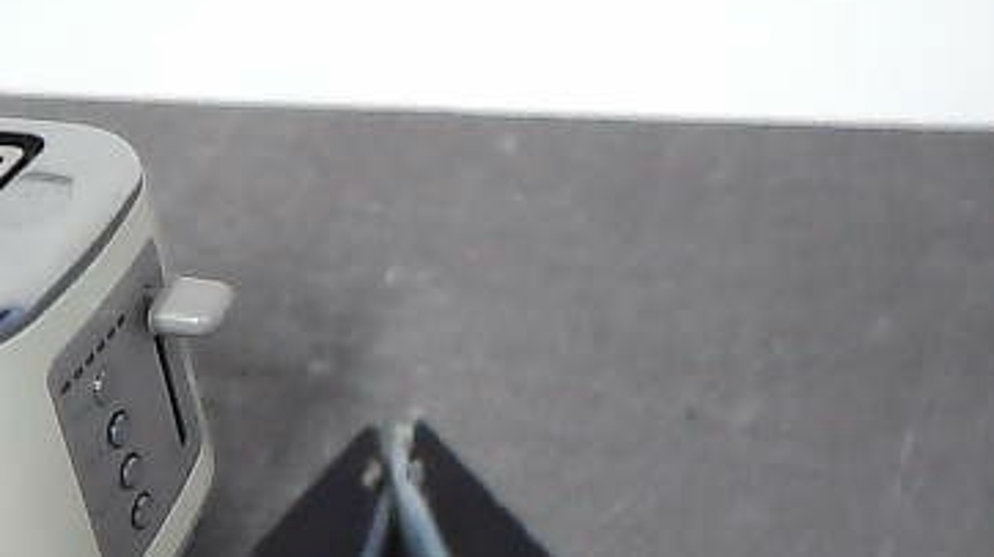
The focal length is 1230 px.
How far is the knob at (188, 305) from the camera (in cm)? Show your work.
Actual span ≈ 2.8 cm
Edge pixels: (152, 305), (229, 305)
Apparent span = 229 - 152 = 77 px
Distance = focal length * actual span / apparent span = 1230 * 2.8 / 77 = 44.7 cm
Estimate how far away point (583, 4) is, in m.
0.799
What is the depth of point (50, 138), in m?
0.476
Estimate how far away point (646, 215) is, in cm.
71.9
